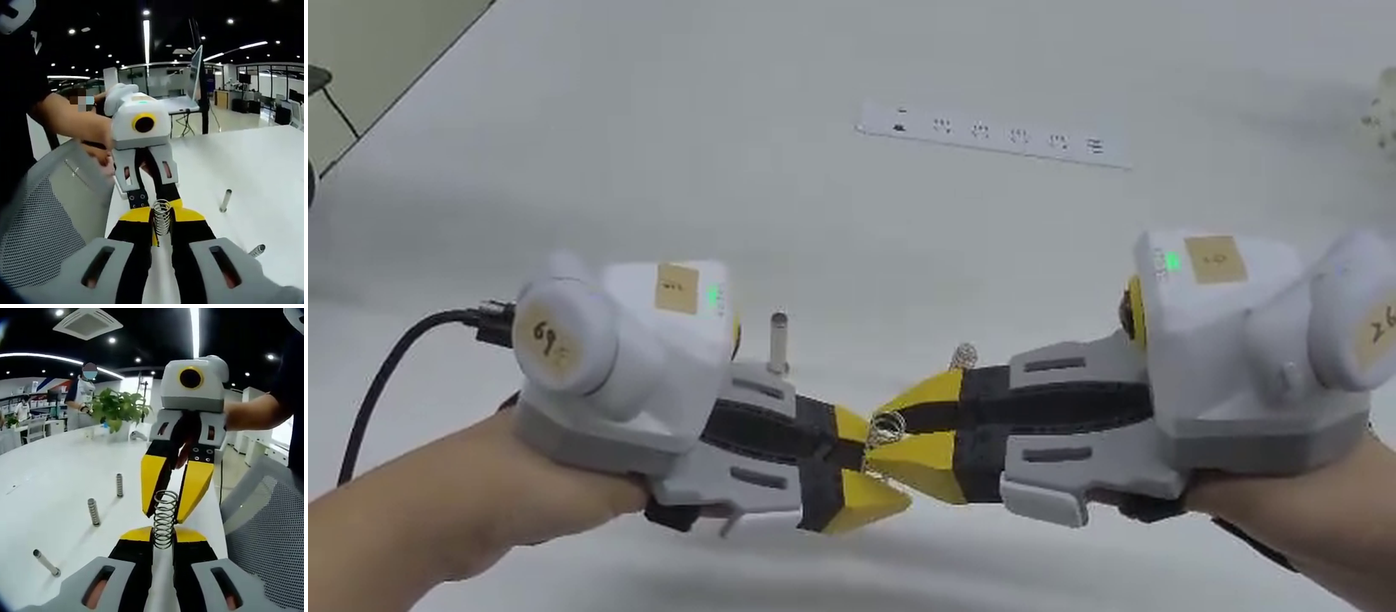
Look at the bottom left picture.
the potted plant seen at 115,410 depth estimate ... 72.6 cm.
the point at 273,439 depth estimate ... 296.4 cm.
the point at 132,519 depth estimate ... 23.7 cm.
the point at 130,368 depth estimate ... 420.7 cm.
the point at 53,507 depth estimate ... 22.8 cm.
